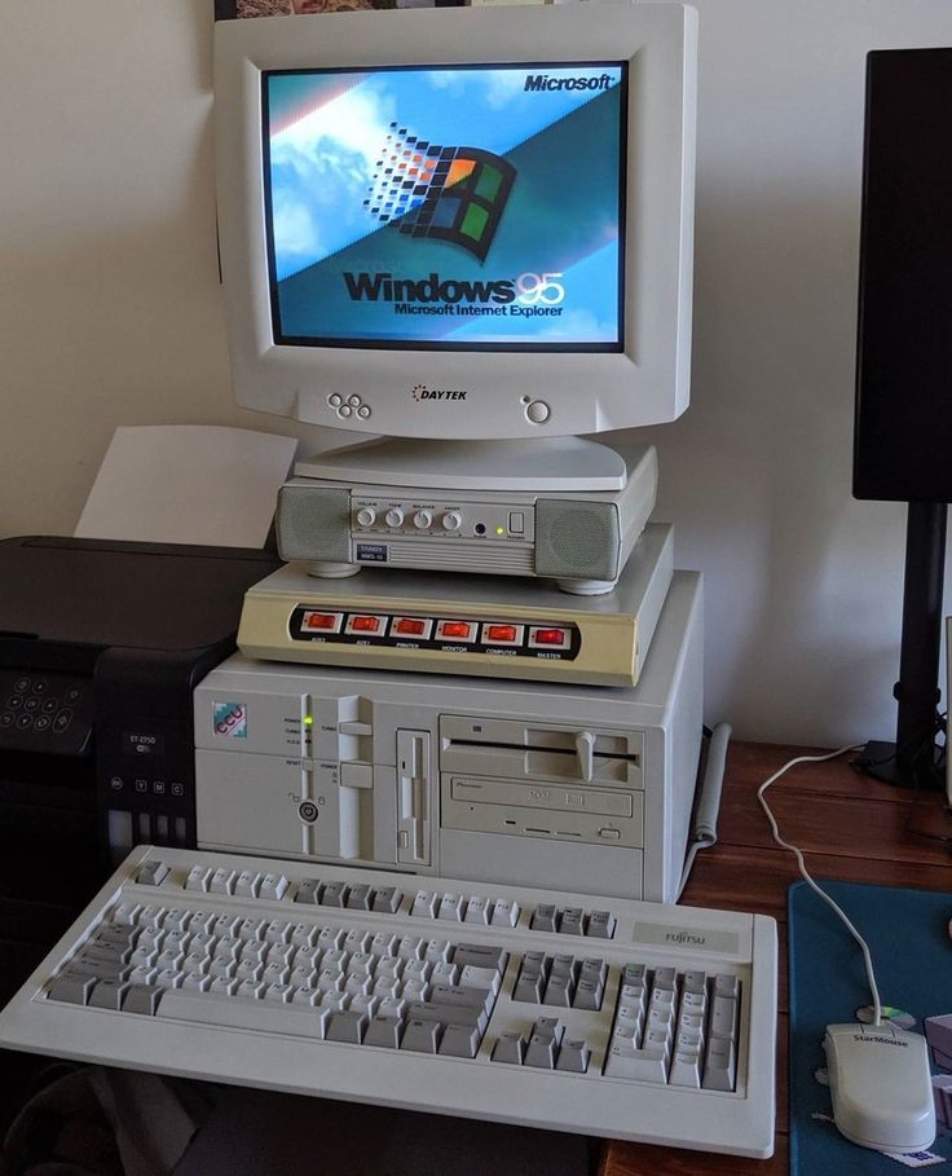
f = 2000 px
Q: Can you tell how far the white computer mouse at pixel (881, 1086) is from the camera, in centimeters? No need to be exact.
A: 131
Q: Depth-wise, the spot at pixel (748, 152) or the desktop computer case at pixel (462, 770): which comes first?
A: desktop computer case at pixel (462, 770)
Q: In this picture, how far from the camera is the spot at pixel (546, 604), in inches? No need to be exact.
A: 61
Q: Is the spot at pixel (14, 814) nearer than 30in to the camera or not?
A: no
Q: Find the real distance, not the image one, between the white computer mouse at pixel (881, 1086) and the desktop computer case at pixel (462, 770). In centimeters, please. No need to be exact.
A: 41
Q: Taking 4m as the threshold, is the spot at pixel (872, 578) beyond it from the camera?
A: no
